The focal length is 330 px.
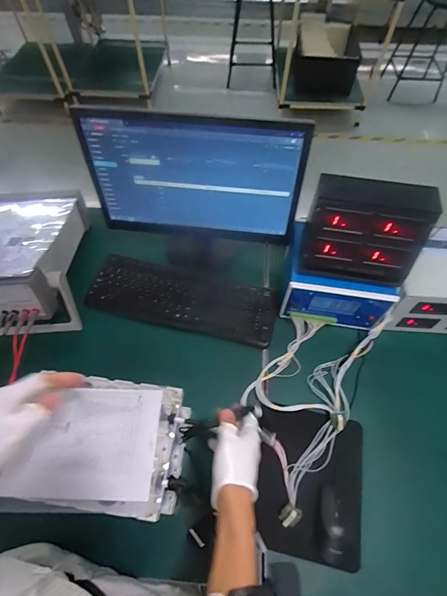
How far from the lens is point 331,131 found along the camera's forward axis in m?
2.231

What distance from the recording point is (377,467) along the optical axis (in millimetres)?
682

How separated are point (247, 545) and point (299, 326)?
433mm

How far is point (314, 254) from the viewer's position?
1.936ft

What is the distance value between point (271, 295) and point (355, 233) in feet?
0.847

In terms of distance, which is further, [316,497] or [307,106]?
[307,106]

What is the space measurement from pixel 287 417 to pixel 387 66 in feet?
8.641

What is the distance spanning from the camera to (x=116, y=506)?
17.41 inches

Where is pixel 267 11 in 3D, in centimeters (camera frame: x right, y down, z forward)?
(29.4, -194.0, 220.5)

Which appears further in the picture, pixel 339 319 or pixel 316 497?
pixel 339 319

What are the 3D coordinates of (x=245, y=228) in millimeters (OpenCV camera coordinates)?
(50, -159, 750)

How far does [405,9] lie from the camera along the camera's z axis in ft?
6.704

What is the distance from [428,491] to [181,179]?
790 millimetres

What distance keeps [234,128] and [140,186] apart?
0.801ft

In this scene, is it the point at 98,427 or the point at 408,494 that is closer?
the point at 98,427

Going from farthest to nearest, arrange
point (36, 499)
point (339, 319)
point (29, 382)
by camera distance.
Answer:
point (339, 319) → point (36, 499) → point (29, 382)

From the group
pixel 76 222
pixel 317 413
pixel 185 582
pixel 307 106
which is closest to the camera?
pixel 185 582

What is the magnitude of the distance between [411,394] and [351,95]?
81.40 inches

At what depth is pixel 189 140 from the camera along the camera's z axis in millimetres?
592

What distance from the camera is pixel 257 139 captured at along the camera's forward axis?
57.8 cm

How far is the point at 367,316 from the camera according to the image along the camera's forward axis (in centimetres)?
67.8

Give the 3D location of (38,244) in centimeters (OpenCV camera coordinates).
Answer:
(-36.6, -10.5, 64.5)

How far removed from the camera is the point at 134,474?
452 mm
